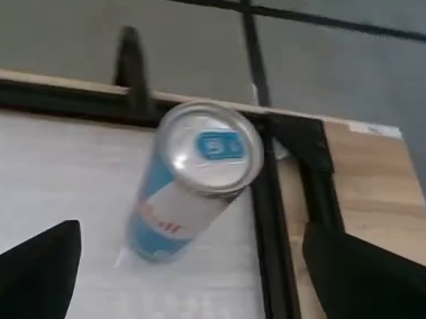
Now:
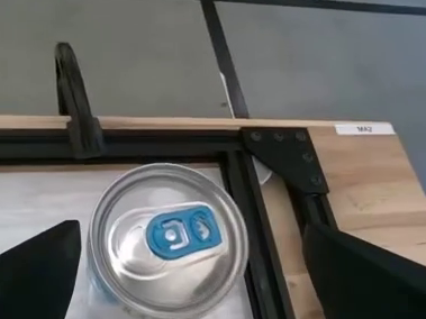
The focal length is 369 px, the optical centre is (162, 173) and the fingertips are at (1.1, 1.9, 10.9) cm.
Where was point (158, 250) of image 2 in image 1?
[201, 152]
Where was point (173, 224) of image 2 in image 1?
[213, 139]
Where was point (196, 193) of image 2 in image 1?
[230, 126]
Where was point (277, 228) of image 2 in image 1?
[286, 197]
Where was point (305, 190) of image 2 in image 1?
[315, 169]
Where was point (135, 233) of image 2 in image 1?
[185, 142]
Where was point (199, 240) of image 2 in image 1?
[230, 151]
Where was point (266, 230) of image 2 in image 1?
[277, 196]
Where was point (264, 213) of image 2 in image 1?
[277, 182]
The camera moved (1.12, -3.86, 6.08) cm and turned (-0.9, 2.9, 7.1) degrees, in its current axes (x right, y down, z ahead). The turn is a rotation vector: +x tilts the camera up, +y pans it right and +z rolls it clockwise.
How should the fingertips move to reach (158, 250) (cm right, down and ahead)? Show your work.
In image 1: (201, 152)
Lens distortion: small
Without the rotation = (201, 152) rotated by (0.9, -2.9, -7.1) degrees = (179, 143)
Shift in y = 143 - 250 = -107 px
Pixels from centre = 143 - 173 = -30 px
Depth = (focal length × move down - pixels from centre × move ahead) / shift = (369 × (-3.86) - (-30) × 6.08) / (-107) = (-1424.34 - (-182.4)) / (-107) = -1241.94 / (-107) = 11.6 cm
Right of the camera = (x - centre x) × depth / focal length = (158 - 162) × 11.6 / 369 = -0.1 cm
Down from the camera = (y - centre y) × depth / focal length = (250 - 173) × 11.6 / 369 = 2.4 cm
From the fingertips = (right, down, depth) - fingertips = (-0.1, 2.4, 11.6) - (1.1, 1.9, 10.9) = (-1.2, 0.5, 0.7) cm
Between the fingers? yes
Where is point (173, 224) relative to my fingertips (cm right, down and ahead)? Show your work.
In image 1: (213, 139)
Lens distortion: small
Without the rotation = (213, 139) rotated by (0.9, -2.9, -7.1) degrees = (189, 128)
Shift in y = 128 - 224 = -96 px
Pixels from centre = 128 - 173 = -45 px
Depth = (focal length × move down - pixels from centre × move ahead) / shift = (369 × (-3.86) - (-45) × 6.08) / (-96) = (-1424.34 - (-273.6)) / (-96) = -1150.74 / (-96) = 12.0 cm
Right of the camera = (x - centre x) × depth / focal length = (173 - 162) × 12.0 / 369 = 0.4 cm
Down from the camera = (y - centre y) × depth / focal length = (224 - 173) × 12.0 / 369 = 1.7 cm
From the fingertips = (right, down, depth) - fingertips = (0.4, 1.7, 12.0) - (1.1, 1.9, 10.9) = (-0.7, -0.2, 1.1) cm
Between the fingers? maybe
